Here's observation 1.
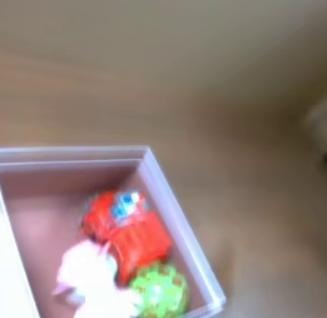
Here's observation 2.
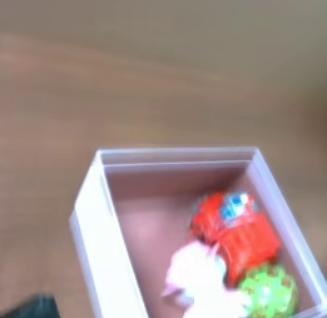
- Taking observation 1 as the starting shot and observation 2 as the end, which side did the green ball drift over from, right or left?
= left
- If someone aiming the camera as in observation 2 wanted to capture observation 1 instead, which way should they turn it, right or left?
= right
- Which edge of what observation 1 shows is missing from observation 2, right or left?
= right
